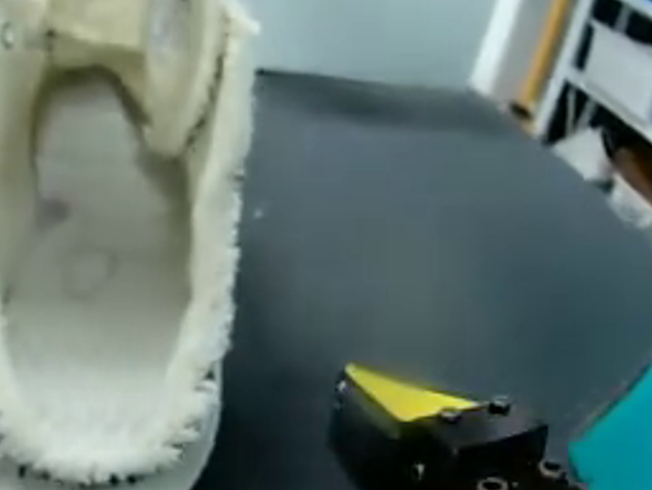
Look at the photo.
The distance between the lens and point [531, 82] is 207.8 centimetres.
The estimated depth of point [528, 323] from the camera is 26.2 centimetres.
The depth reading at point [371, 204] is 30.2 centimetres.
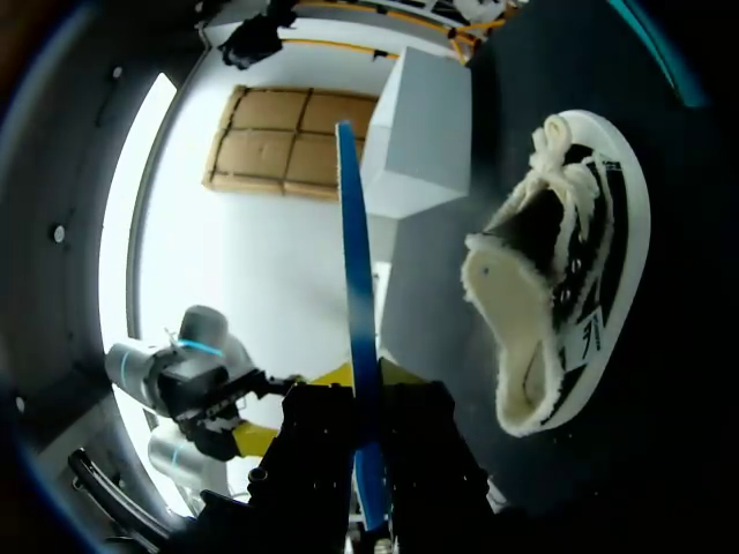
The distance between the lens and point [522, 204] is 13.0 centimetres.
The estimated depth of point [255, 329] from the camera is 144.4 centimetres.
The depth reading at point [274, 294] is 146.0 centimetres.
